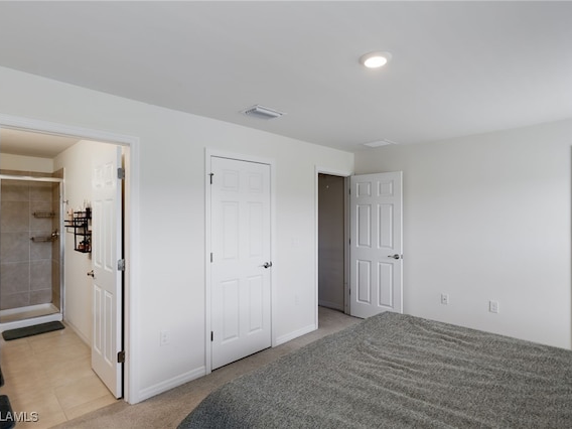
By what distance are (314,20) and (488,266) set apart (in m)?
3.30

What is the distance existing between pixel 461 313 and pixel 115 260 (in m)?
3.66

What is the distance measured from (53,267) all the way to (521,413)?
585 cm

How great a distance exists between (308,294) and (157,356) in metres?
1.98

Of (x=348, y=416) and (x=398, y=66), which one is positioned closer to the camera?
(x=348, y=416)

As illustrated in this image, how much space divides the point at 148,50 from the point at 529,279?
12.9 feet

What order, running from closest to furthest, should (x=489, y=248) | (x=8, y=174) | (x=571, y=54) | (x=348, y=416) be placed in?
(x=348, y=416) < (x=571, y=54) < (x=489, y=248) < (x=8, y=174)

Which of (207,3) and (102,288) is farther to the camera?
(102,288)

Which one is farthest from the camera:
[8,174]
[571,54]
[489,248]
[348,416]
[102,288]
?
[8,174]

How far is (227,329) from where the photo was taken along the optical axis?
324cm

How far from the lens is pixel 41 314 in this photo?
15.3 feet

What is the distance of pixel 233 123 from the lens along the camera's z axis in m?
3.26

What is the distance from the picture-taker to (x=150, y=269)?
2685mm

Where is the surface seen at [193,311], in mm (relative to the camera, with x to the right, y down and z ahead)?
(-829, 876, 2974)

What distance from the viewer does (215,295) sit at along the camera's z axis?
3.15 m

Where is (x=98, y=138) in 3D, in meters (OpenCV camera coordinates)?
(-1.37, -0.56, 2.43)

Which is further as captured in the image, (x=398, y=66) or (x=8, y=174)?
(x=8, y=174)

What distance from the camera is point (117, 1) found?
1.42 m

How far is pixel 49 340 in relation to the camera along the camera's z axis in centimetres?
391

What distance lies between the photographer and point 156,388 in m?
2.71

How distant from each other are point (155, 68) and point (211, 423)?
1.98 metres

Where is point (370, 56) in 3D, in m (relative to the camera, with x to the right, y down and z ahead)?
(0.48, -0.90, 1.88)

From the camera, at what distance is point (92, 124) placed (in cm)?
239
